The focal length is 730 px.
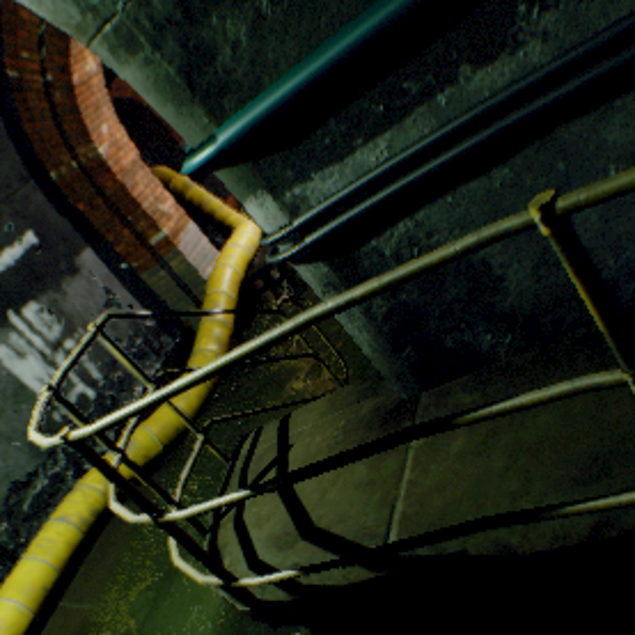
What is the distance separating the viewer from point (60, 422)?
7.96 meters

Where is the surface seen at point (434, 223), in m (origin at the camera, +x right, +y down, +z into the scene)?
(0.54, -0.40, 3.45)

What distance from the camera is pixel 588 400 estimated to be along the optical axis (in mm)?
3053

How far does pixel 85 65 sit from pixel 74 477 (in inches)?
187

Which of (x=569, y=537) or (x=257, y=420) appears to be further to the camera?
(x=257, y=420)

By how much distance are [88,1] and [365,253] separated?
1.52 metres

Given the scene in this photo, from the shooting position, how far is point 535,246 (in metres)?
3.37

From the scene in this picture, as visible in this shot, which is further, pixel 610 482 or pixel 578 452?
pixel 578 452

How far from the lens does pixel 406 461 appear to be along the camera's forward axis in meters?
3.55

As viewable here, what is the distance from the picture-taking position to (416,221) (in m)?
3.47

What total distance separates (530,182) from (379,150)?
657mm

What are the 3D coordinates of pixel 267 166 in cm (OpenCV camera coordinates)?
(-22, -65, 351)

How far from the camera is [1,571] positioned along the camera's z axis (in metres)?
6.64

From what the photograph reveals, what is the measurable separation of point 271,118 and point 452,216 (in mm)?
888

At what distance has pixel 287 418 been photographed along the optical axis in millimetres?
4910

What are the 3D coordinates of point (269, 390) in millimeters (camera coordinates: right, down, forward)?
(-545, 884, 8467)

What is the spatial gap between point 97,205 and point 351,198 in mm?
6826

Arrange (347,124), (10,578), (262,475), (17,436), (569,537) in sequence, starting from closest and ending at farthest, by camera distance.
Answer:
(569,537), (347,124), (262,475), (10,578), (17,436)

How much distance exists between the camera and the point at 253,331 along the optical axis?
10042 mm

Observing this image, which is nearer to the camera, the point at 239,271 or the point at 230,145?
the point at 230,145

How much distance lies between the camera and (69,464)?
7.80 meters

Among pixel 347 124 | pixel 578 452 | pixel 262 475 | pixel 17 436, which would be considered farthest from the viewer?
pixel 17 436

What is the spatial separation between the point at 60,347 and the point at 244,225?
3.53 meters
